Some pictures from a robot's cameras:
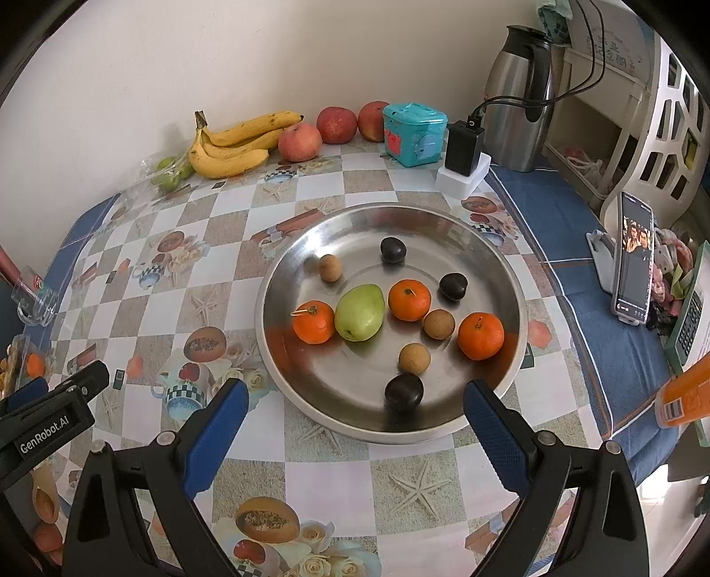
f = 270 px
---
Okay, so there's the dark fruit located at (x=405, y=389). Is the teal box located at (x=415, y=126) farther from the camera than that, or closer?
farther
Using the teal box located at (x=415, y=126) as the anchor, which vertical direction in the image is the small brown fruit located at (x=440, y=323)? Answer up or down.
down
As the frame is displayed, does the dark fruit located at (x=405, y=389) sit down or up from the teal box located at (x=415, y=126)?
down
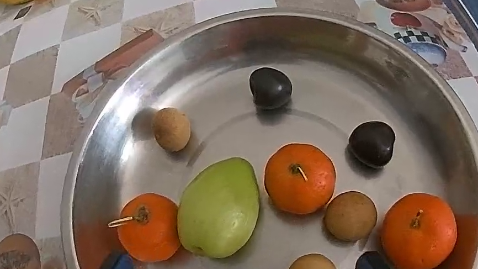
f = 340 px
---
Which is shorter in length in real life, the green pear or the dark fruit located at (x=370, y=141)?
dark fruit
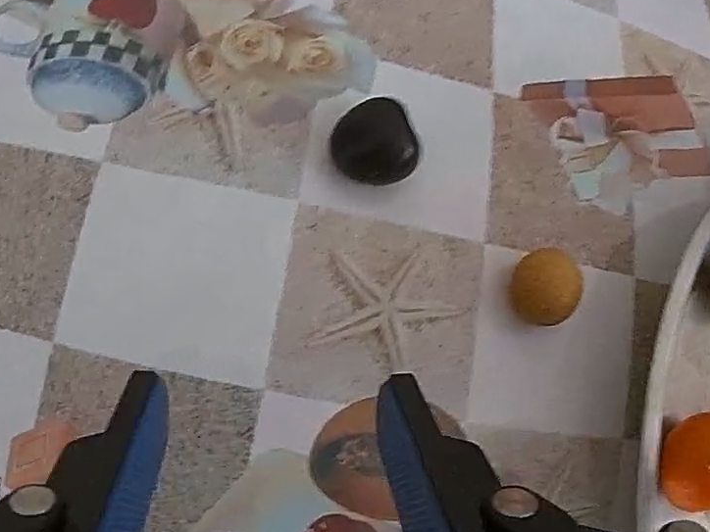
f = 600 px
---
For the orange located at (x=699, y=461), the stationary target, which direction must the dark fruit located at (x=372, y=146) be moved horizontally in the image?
right
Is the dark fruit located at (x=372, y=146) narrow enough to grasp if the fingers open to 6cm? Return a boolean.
True
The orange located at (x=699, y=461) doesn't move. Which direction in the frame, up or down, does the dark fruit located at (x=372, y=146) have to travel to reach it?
down
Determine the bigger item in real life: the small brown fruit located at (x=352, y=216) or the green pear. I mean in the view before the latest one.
green pear
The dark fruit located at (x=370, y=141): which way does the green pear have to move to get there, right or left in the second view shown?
right
